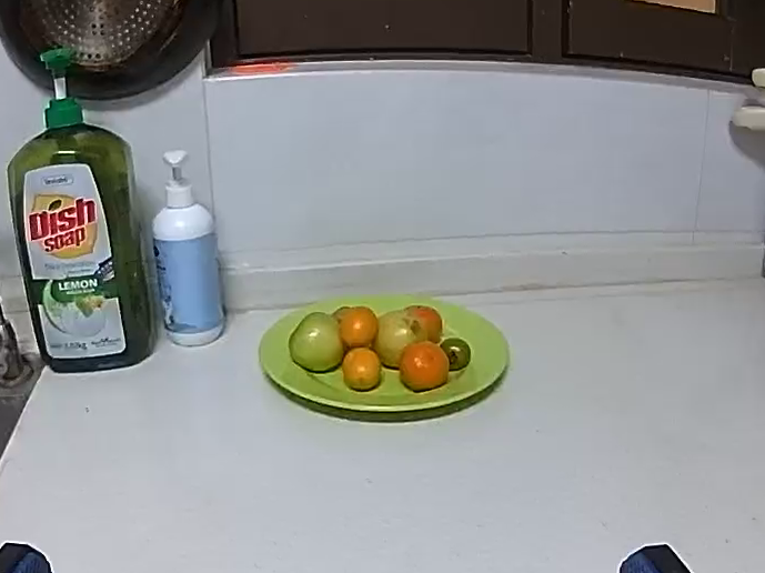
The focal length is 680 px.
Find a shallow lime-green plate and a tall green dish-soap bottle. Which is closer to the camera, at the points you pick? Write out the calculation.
Shallow lime-green plate: at (482, 335), depth: about 62.2 cm
Tall green dish-soap bottle: at (74, 220), depth: about 54.7 cm
Compare the depths: 54.7 < 62.2
Answer: tall green dish-soap bottle
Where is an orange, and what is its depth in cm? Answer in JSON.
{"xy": [420, 365], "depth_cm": 54.5}
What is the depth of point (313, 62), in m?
0.687
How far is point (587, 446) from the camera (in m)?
0.489
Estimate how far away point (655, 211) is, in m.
0.761
